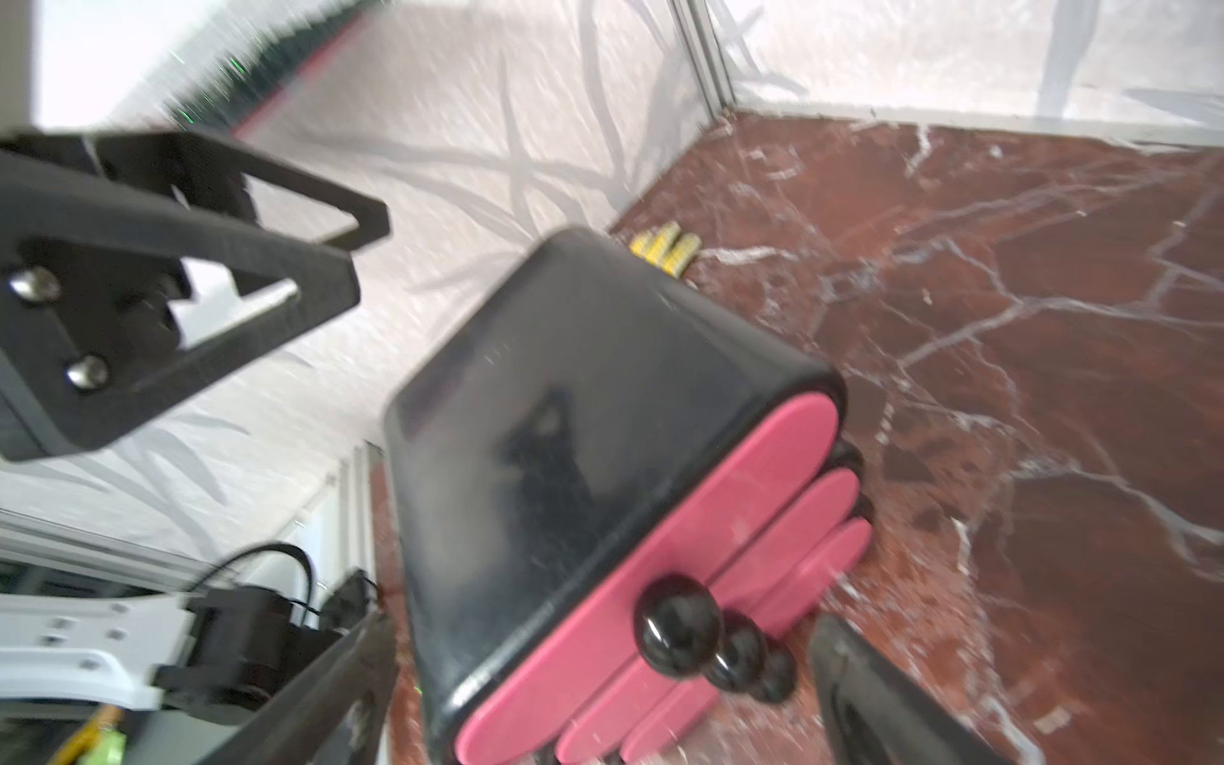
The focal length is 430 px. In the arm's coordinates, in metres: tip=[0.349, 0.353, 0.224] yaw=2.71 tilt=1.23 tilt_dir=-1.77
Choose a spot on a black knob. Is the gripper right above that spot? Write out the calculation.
Black knob: pixel (677, 617)
Going straight down, the gripper lands at: (700, 671)
Offset right in the image ≈ -0.002 m
Offset up in the image ≈ 0.013 m
Image right, in the arm's axes = (cos(yaw), sin(yaw)) = (cos(2.71), sin(2.71)) = (-0.908, 0.418)
Image up, in the arm's axes = (-sin(yaw), cos(yaw)) = (-0.418, -0.908)
Move = offset right * image right + offset up * image up = -0.002 * (-0.908, 0.418) + 0.013 * (-0.418, -0.908) = (-0.004, -0.013) m
New position = tip + move = (0.349, 0.353) + (-0.004, -0.013) = (0.345, 0.340) m
Distance to move = sqrt((-0.004)^2 + (-0.013)^2) = 0.014 m
Lined up (within 0.02 m)? 0.014 < 0.02, so yes
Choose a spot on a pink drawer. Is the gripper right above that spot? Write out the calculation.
Pink drawer: pixel (771, 466)
Going straight down, the gripper lands at: (700, 671)
Offset right in the image ≈ 0.037 m
Offset up in the image ≈ 0.054 m
Image right, in the arm's axes = (cos(yaw), sin(yaw)) = (cos(2.71), sin(2.71)) = (-0.908, 0.418)
Image up, in the arm's axes = (-sin(yaw), cos(yaw)) = (-0.418, -0.908)
Move = offset right * image right + offset up * image up = 0.037 * (-0.908, 0.418) + 0.054 * (-0.418, -0.908) = (-0.056, -0.034) m
New position = tip + move = (0.349, 0.353) + (-0.056, -0.034) = (0.293, 0.319) m
Distance to move = sqrt((-0.056)^2 + (-0.034)^2) = 0.066 m
Lined up (within 0.02 m)? 0.066 >= 0.02, so no
